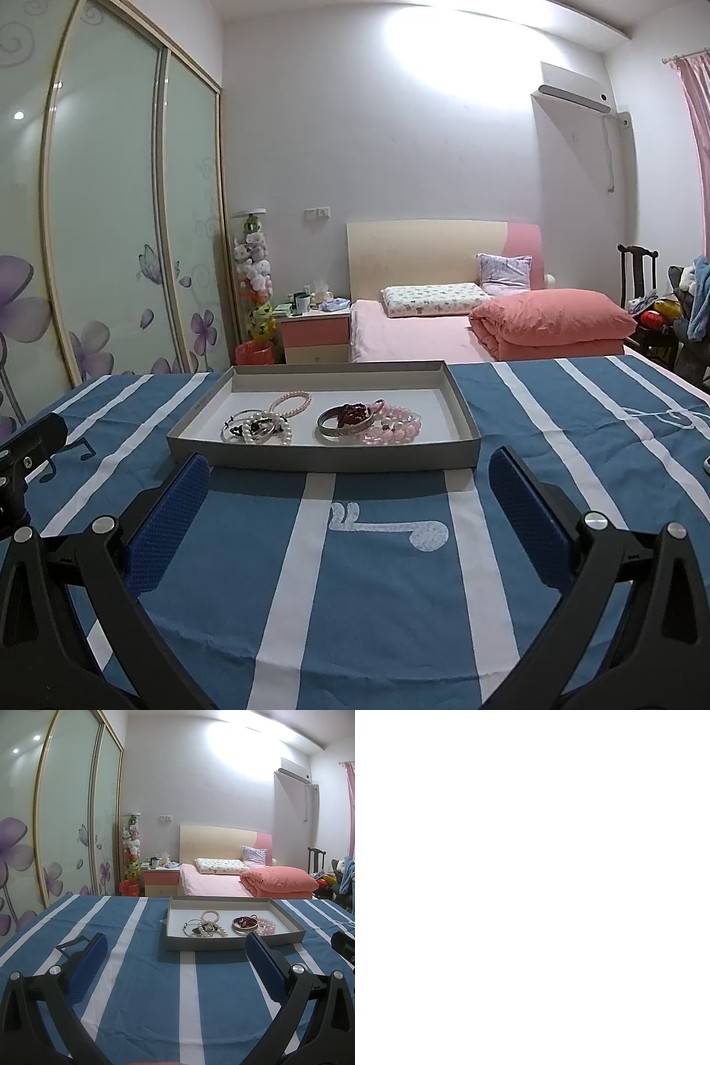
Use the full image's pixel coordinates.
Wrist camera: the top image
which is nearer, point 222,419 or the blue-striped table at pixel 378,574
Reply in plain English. The blue-striped table at pixel 378,574 is in front.
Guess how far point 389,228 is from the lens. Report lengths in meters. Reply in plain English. Depth: 2.20 m.
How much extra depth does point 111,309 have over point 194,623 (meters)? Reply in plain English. Around 0.93 m deeper.
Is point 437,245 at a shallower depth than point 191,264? No.
